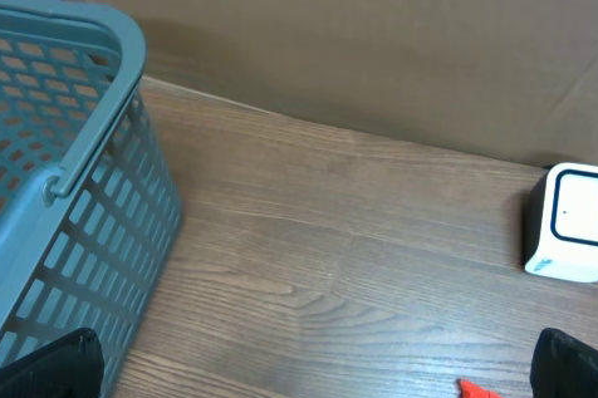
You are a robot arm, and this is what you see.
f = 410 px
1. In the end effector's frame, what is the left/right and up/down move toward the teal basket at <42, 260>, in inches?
Move the gripper 6.9 inches left and 3.0 inches down.
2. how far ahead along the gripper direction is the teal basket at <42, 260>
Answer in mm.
151 millimeters more.
